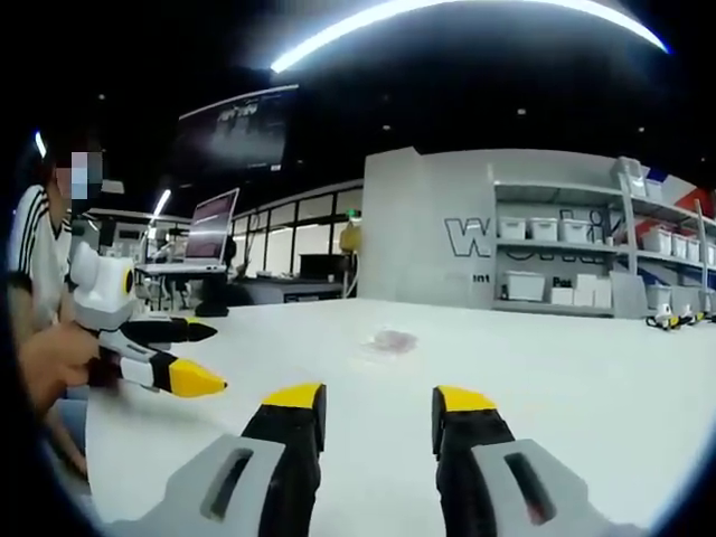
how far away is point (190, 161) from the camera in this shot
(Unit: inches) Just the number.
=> 24
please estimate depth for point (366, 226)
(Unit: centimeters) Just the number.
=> 300
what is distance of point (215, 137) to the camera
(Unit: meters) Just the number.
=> 0.59
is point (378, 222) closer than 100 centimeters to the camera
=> No
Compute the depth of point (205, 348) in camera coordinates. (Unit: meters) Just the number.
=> 0.31
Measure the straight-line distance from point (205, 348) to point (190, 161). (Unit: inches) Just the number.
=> 28
